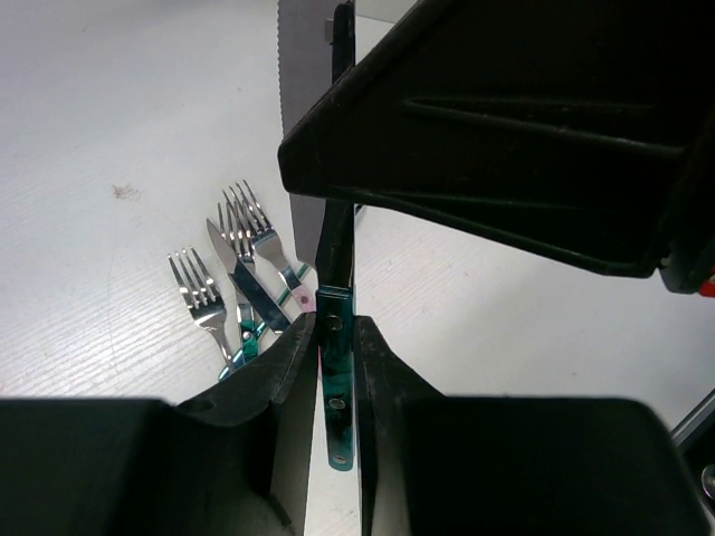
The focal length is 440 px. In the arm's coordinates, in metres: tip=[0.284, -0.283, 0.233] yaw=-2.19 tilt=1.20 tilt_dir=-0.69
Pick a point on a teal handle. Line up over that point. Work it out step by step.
Teal handle: pixel (336, 391)
Where the gripper would land: (336, 324)
Gap right in the picture: about 0.000 m
Gap up in the picture: about -0.023 m
Picture right, in the arm's axes = (cos(yaw), sin(yaw)) = (cos(-2.19), sin(-2.19)) = (-0.580, -0.814)
Picture up, in the arm's axes = (-sin(yaw), cos(yaw)) = (0.814, -0.580)
Move = gap right * picture right + gap up * picture up = 0.000 * (-0.580, -0.814) + (-0.023) * (0.814, -0.580) = (-0.019, 0.013) m
Goal = tip + move = (0.284, -0.283) + (-0.019, 0.013) = (0.265, -0.270) m
Distance to move = sqrt((-0.019)^2 + 0.013^2) = 0.023 m
Lined up already (within 0.02 m)? 0.023 >= 0.02, so no
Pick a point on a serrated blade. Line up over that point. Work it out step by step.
Serrated blade: pixel (298, 101)
Where the gripper would land: (336, 324)
Gap right in the picture: about -0.019 m
Gap up in the picture: about 0.051 m
Picture right, in the arm's axes = (cos(yaw), sin(yaw)) = (cos(-2.19), sin(-2.19)) = (-0.580, -0.814)
Picture up, in the arm's axes = (-sin(yaw), cos(yaw)) = (0.814, -0.580)
Move = gap right * picture right + gap up * picture up = -0.019 * (-0.580, -0.814) + 0.051 * (0.814, -0.580) = (0.053, -0.014) m
Goal = tip + move = (0.284, -0.283) + (0.053, -0.014) = (0.337, -0.297) m
Distance to move = sqrt(0.053^2 + (-0.014)^2) = 0.055 m
Lined up already (within 0.02 m)? 0.055 >= 0.02, so no
